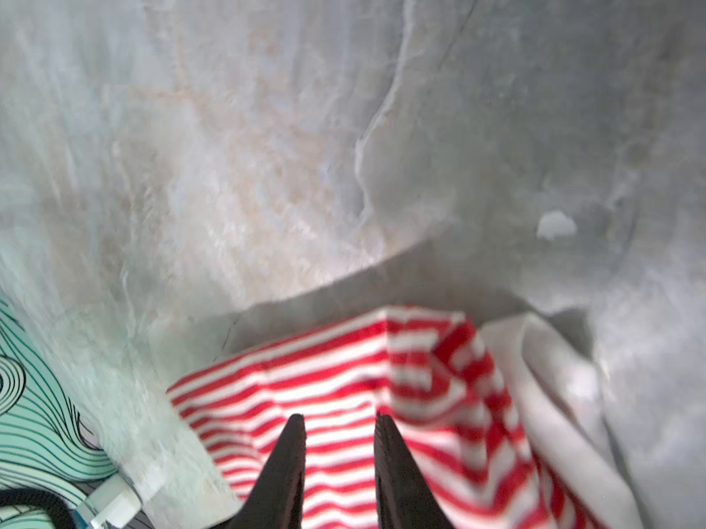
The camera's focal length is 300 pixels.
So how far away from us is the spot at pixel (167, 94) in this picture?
approx. 12.9 centimeters
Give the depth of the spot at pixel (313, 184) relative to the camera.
approx. 11.2 centimeters
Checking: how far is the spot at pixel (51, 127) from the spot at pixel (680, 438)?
approx. 34.1 centimeters
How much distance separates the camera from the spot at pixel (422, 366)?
approx. 8.9 centimeters
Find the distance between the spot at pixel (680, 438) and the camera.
approx. 8.9 centimeters
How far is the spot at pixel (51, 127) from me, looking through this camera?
approx. 19.0 centimeters
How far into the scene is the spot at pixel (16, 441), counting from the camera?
approx. 51.5 centimeters
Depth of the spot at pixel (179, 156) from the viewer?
approx. 14.0 centimeters
